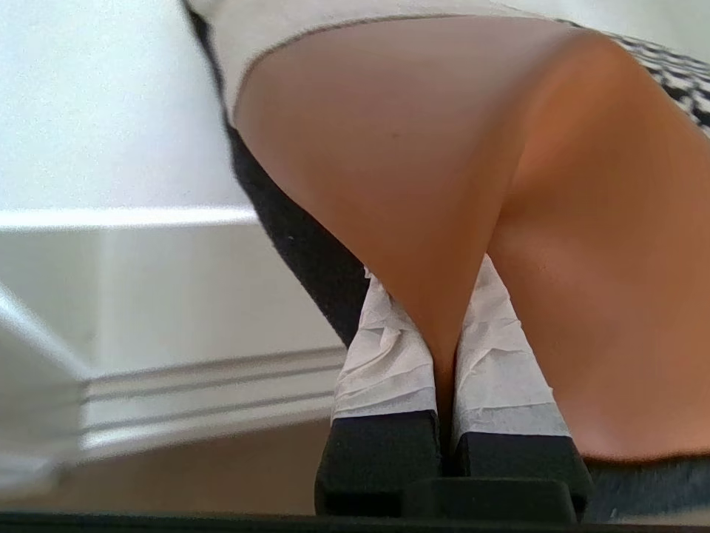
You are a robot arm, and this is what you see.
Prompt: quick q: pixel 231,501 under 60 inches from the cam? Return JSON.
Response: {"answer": true}

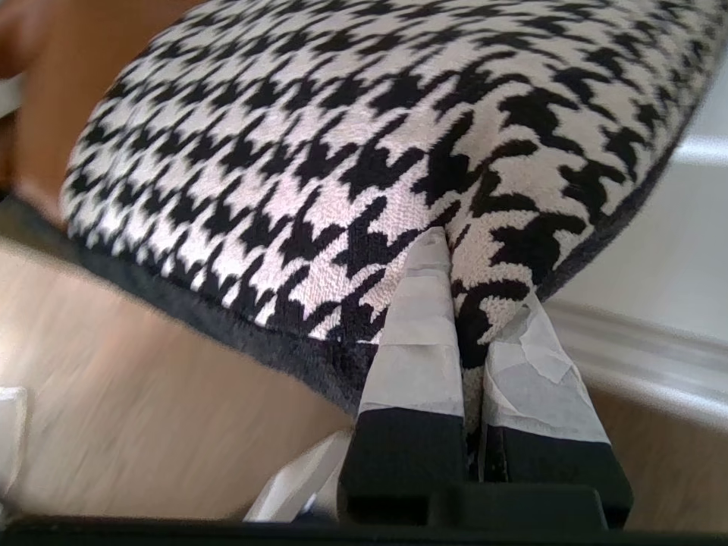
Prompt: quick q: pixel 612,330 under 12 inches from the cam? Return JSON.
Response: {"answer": false}

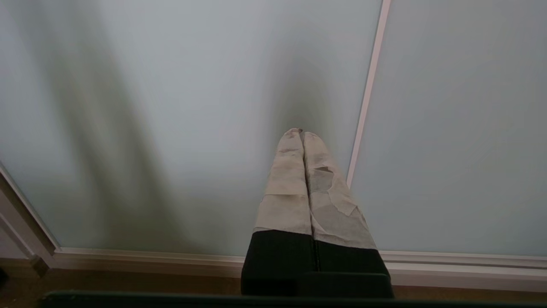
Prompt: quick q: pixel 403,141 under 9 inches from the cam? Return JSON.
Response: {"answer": false}

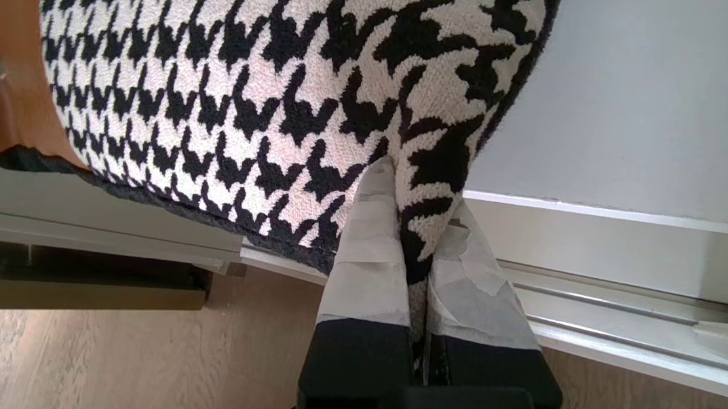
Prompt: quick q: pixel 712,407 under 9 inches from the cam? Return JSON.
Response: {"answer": false}

